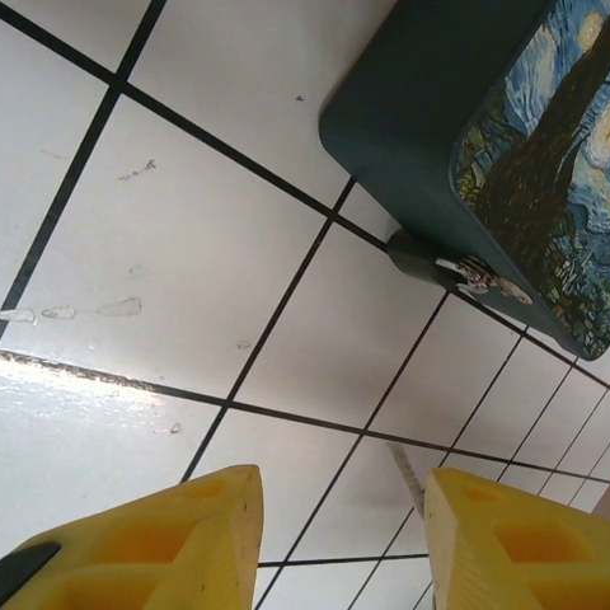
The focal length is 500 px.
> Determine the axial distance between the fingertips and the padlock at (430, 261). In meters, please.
0.147
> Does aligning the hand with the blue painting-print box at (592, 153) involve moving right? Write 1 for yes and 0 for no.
1
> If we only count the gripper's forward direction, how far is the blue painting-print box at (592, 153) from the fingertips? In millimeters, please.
117
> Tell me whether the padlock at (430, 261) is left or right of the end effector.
right
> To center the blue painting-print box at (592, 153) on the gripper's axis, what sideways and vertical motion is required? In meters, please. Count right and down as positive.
[0.090, -0.042]
